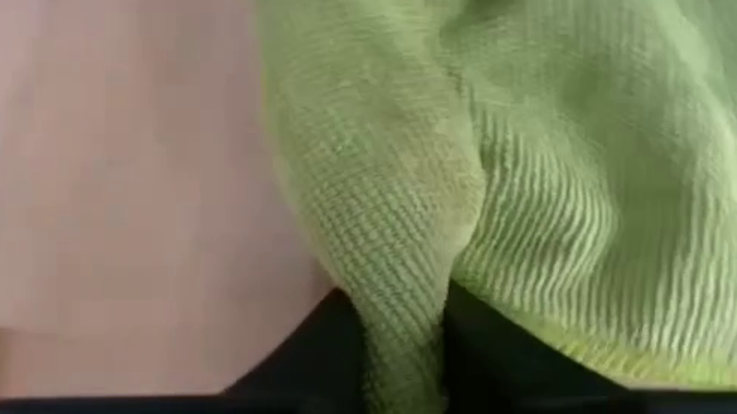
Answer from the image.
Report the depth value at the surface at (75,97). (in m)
0.099

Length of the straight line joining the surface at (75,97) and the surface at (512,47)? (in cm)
9.8

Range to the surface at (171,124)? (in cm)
9.8

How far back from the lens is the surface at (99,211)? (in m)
0.096

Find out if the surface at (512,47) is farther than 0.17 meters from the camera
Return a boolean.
false

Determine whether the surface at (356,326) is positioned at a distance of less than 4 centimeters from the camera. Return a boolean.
false

